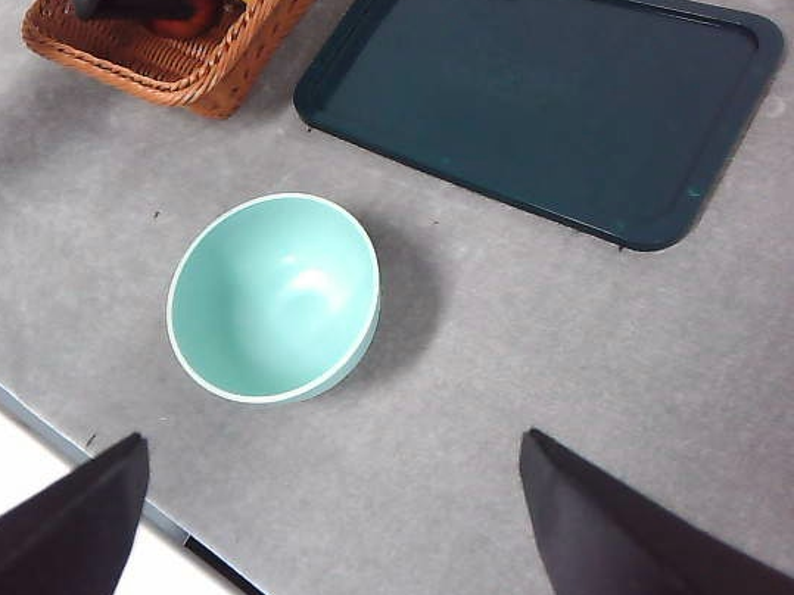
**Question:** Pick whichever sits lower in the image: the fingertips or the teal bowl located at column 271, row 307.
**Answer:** the fingertips

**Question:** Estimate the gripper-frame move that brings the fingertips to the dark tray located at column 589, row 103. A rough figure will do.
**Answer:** 6 in to the right / 1 in up / 12 in forward

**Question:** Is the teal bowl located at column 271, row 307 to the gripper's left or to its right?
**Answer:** left

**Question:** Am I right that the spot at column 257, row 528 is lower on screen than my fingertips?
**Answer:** yes

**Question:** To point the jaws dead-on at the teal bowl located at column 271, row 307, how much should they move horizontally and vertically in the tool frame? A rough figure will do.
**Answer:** 1 in to the left / 3 in down

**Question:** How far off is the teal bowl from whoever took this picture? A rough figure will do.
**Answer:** 15 in

